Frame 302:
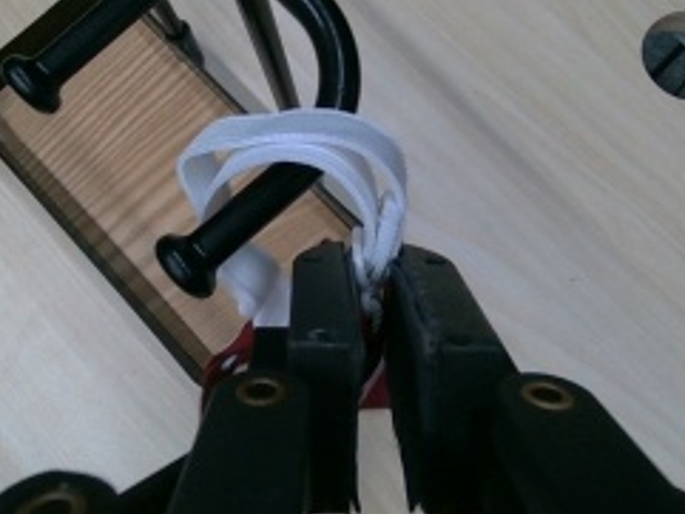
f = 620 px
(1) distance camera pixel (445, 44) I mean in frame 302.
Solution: 31.9 cm
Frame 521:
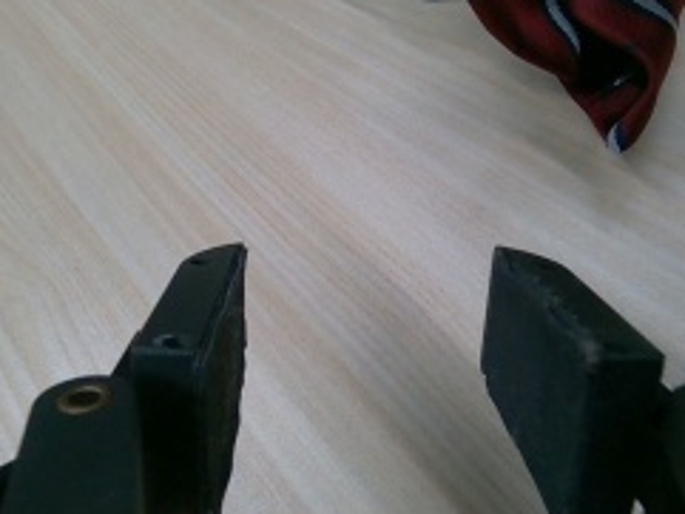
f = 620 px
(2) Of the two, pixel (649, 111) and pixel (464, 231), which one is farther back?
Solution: pixel (464, 231)
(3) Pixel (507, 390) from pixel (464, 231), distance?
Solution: 6.8 cm
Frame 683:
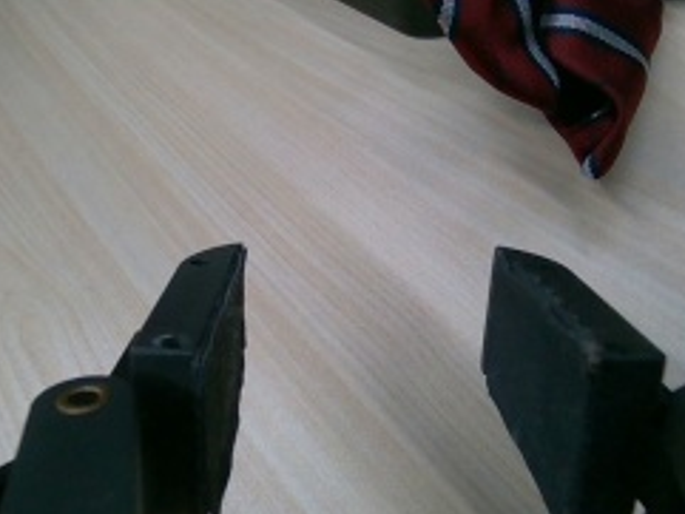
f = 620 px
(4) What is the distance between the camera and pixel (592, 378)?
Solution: 7.2 cm
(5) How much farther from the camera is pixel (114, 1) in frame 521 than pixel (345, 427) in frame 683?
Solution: 7.9 cm
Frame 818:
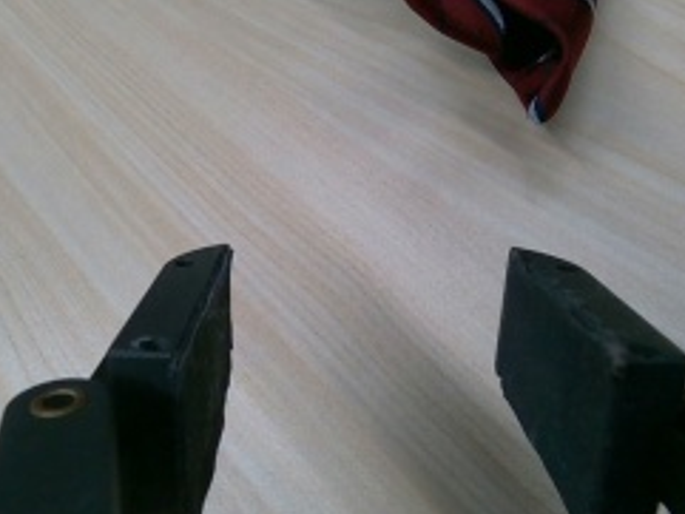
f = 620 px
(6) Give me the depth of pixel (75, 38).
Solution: 21.8 cm
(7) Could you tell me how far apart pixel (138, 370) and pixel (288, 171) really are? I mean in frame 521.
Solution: 11.6 cm
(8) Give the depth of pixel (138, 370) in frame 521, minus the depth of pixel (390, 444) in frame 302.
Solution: -21.5 cm
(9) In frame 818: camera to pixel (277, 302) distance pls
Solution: 15.7 cm
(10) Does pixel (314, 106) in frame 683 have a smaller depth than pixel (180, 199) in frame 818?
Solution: no
